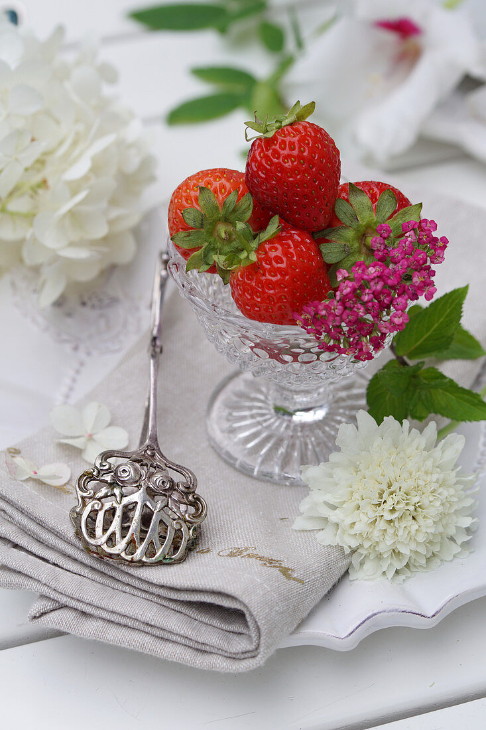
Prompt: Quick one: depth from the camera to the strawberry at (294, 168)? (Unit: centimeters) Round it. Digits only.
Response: 38

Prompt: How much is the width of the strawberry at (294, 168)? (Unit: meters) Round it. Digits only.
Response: 0.03

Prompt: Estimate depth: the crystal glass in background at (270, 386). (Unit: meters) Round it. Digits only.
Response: 0.47

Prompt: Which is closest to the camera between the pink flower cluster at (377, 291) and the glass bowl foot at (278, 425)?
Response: pink flower cluster

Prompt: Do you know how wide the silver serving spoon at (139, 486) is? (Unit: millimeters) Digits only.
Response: 45

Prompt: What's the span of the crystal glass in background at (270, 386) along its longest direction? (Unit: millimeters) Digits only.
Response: 107

